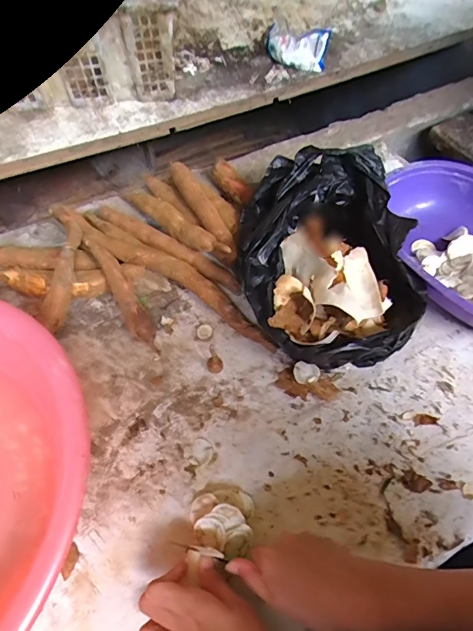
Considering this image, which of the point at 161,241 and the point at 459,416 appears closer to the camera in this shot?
the point at 459,416

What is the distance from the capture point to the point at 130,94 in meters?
0.780

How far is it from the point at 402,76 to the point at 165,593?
114.9 cm

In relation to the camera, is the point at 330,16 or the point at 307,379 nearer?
the point at 307,379

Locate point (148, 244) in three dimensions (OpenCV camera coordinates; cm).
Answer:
(-12.6, -10.2, 62.5)

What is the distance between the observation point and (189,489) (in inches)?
17.68

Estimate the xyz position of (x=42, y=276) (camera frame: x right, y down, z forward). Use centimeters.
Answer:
(-25.7, -5.1, 57.5)

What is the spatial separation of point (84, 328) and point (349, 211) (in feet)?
1.258

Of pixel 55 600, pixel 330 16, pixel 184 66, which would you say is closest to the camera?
pixel 55 600

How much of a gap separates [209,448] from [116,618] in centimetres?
16.9

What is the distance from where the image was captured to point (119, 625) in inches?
15.21

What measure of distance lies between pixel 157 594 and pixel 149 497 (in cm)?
10.8

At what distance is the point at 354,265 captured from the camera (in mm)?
543

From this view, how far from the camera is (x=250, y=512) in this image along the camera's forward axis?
0.431 meters

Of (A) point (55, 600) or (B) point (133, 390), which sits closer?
(A) point (55, 600)

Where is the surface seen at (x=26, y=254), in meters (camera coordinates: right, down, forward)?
(-0.291, -0.084, 0.603)

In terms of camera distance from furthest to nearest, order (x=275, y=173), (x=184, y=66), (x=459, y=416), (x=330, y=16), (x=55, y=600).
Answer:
(x=330, y=16) → (x=184, y=66) → (x=275, y=173) → (x=459, y=416) → (x=55, y=600)

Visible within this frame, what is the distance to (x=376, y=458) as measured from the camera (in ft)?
1.513

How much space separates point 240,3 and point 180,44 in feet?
0.736

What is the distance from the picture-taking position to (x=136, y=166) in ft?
4.987

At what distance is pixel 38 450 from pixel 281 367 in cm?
28.3

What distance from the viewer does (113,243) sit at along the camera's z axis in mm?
594

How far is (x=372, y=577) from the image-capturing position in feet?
1.032
